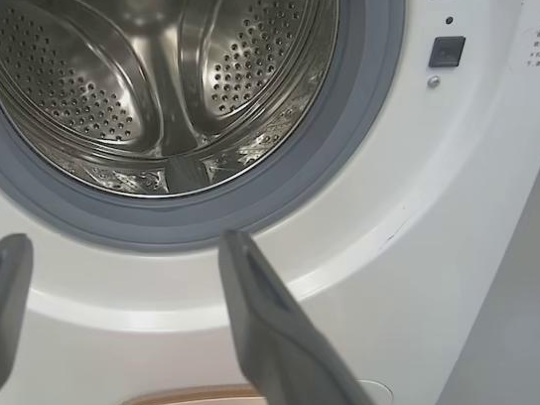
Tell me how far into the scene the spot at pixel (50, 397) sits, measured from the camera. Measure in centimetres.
48.3 centimetres
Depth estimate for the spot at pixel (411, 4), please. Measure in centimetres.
37.8 centimetres
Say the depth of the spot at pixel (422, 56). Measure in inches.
15.7 inches
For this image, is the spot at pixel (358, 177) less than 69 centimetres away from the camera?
yes
